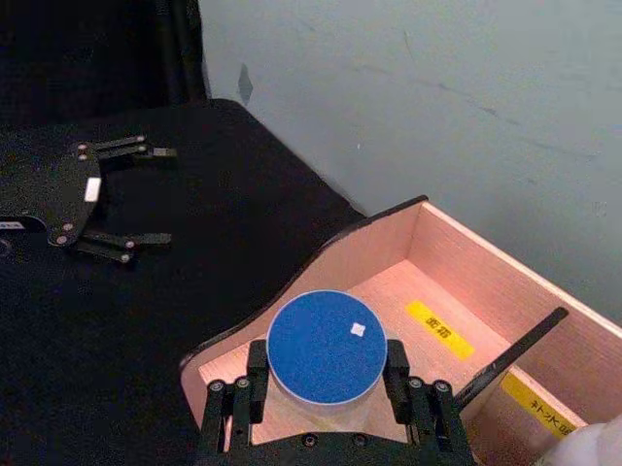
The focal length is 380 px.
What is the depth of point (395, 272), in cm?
28.9
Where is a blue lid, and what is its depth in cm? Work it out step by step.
Pixel: (325, 346)
Opposite edges: (266, 347), (387, 347)
Span in the image = 387 - 266 = 121 px
Real span ≈ 4.7 cm
Distance = focal length × real span / span in the image = 380 × 4.7 / 121 = 14.8 cm
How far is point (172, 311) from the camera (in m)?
0.358
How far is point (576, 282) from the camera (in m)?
0.275
